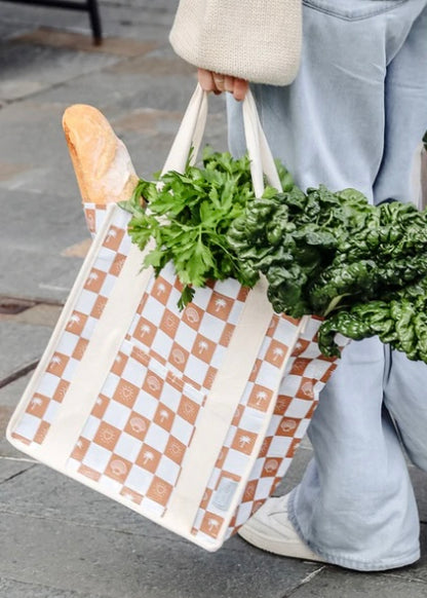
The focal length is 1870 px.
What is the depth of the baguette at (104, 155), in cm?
436.3
